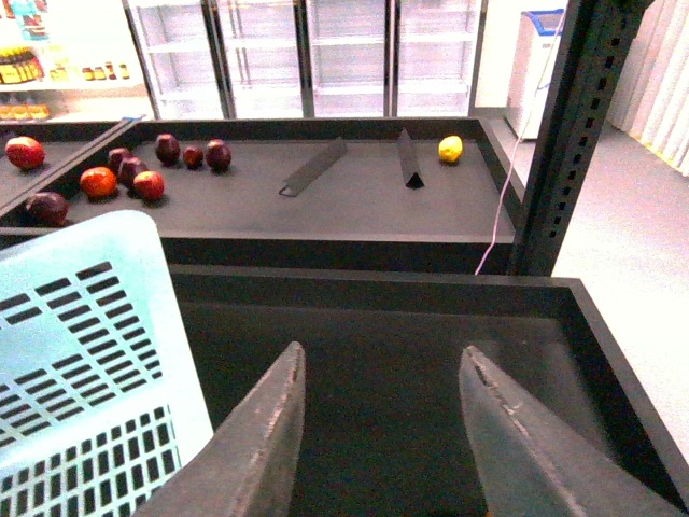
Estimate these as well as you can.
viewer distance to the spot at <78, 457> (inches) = 15
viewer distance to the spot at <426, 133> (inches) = 55
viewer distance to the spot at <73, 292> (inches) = 13
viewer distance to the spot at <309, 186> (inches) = 45
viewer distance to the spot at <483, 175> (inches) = 46
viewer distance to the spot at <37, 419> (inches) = 15
